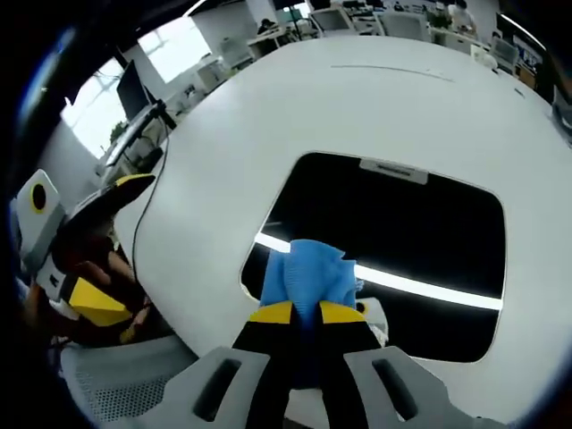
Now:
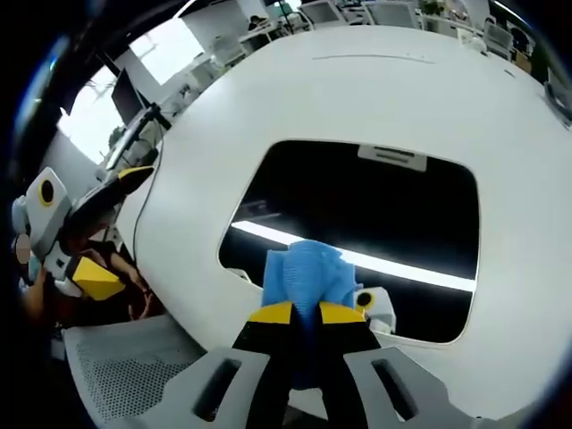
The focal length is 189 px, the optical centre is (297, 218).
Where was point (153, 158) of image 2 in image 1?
[155, 159]
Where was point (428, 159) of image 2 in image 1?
[451, 180]
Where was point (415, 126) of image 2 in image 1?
[436, 145]
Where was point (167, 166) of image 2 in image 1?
[171, 170]
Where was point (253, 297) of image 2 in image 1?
hidden
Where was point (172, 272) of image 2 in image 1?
[176, 286]
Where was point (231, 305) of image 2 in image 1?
hidden
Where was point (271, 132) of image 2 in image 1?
[288, 141]
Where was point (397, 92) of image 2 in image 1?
[416, 108]
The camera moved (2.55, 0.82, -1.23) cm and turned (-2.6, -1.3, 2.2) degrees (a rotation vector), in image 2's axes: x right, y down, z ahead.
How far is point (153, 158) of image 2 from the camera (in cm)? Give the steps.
Same point in image 1: (155, 159)
Lens distortion: too large to triangulate
Estimated depth: about 39.2 cm
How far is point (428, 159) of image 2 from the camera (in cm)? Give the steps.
Same point in image 1: (451, 180)
Lens distortion: too large to triangulate
Estimated depth: about 14.1 cm
